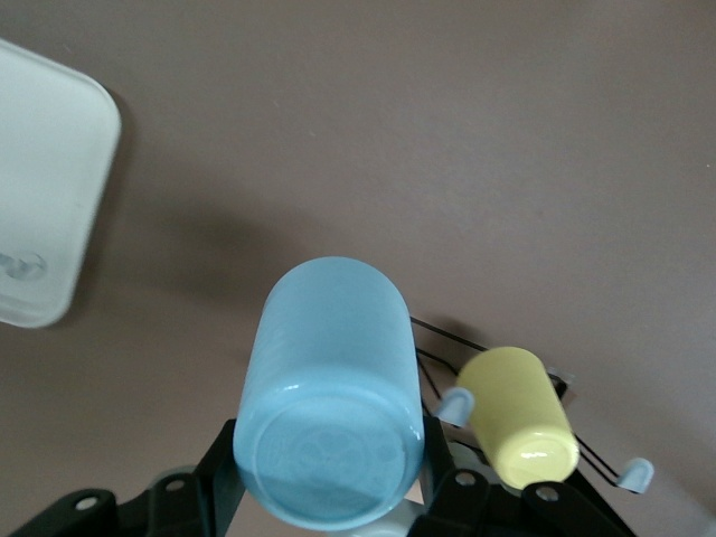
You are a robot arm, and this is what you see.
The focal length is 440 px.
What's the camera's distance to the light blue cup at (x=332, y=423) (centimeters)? 12.5 centimeters
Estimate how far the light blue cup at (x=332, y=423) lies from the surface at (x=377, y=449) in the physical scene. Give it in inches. 0.6 inches
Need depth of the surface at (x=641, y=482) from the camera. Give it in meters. 0.293 meters
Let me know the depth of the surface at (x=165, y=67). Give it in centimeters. 35.2 centimeters
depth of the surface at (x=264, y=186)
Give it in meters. 0.383 meters
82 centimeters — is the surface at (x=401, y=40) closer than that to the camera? yes
